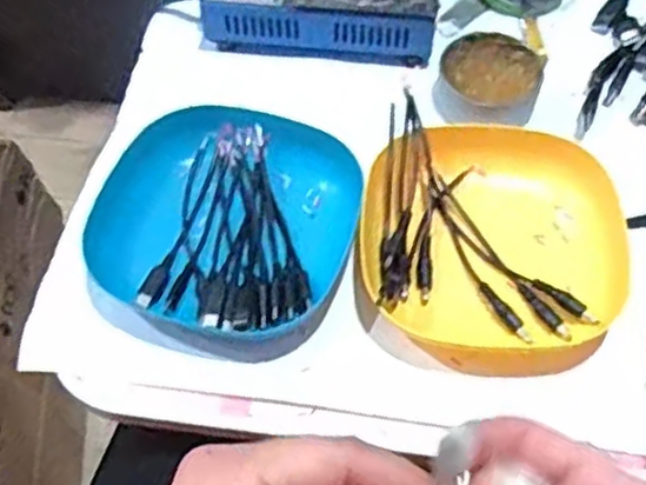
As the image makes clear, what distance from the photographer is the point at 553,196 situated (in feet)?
1.55

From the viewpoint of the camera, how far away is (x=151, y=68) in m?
0.55

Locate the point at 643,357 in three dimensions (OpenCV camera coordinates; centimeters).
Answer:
(16.8, 6.0, 42.7)

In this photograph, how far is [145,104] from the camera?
0.55 m

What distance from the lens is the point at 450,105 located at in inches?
20.35

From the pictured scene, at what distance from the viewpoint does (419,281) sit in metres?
0.44

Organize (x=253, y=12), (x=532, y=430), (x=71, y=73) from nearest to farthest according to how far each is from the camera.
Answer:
(x=532, y=430) → (x=253, y=12) → (x=71, y=73)

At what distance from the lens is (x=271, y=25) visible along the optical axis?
52.6 cm

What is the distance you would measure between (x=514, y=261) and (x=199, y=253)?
0.17 metres

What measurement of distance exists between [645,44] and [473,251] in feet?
0.66

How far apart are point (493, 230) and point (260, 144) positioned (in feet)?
0.48

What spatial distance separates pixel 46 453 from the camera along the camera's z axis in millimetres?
810

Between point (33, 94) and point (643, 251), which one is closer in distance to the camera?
point (643, 251)

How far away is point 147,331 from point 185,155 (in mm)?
108

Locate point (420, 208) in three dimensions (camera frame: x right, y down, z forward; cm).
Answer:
(5.5, -1.9, 46.1)

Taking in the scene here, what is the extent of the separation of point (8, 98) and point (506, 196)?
3.067 feet

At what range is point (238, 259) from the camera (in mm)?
448

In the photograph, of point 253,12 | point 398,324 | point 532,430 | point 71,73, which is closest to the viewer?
point 532,430

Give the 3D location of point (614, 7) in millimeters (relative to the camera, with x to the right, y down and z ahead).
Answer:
(201, -162, 561)

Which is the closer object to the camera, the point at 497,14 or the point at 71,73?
the point at 497,14

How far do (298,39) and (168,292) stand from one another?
0.20 m

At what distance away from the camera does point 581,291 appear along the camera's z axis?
43.7cm

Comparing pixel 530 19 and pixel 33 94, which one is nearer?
pixel 530 19
